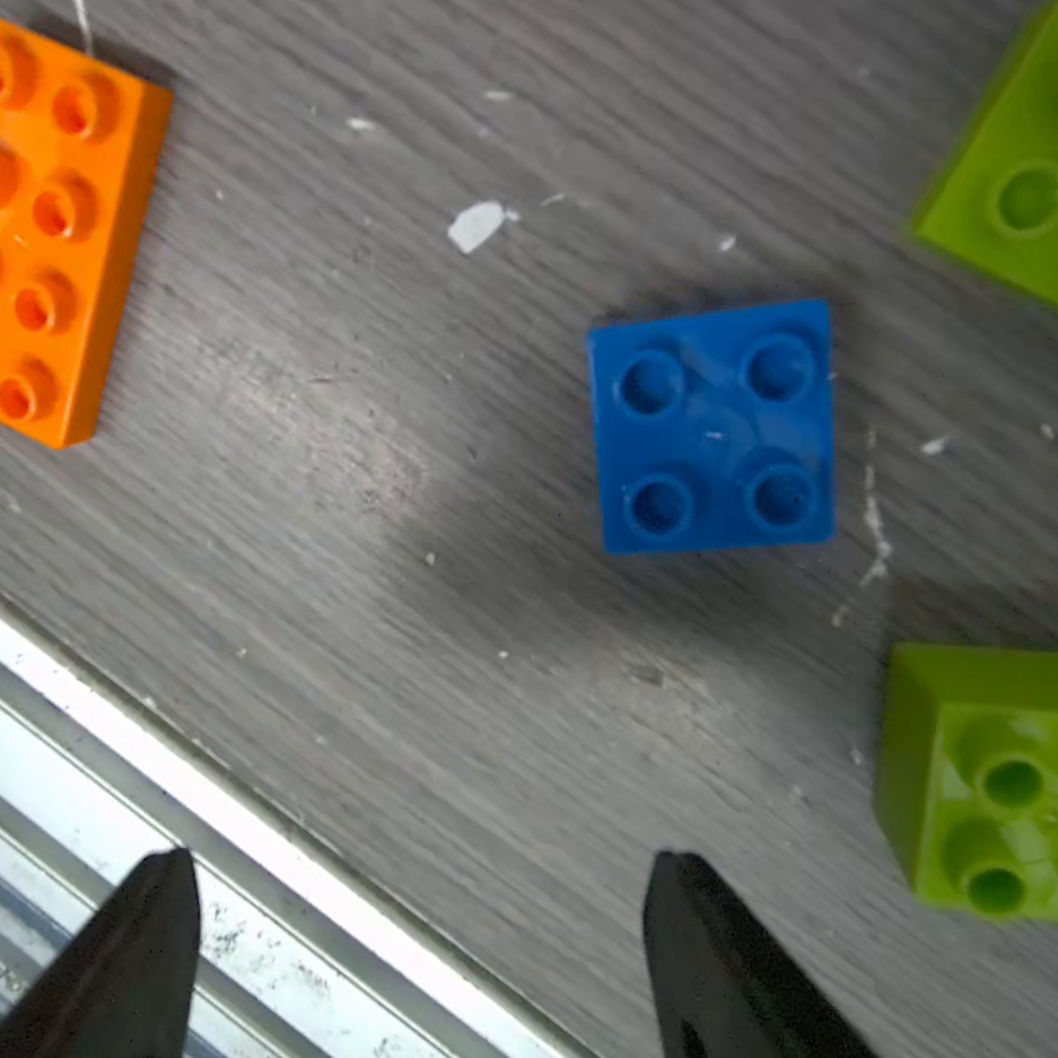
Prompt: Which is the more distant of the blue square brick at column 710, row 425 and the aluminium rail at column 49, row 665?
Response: aluminium rail

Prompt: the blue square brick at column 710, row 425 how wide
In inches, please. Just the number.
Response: 1.2

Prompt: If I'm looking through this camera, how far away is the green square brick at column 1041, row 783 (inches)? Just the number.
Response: 3.9

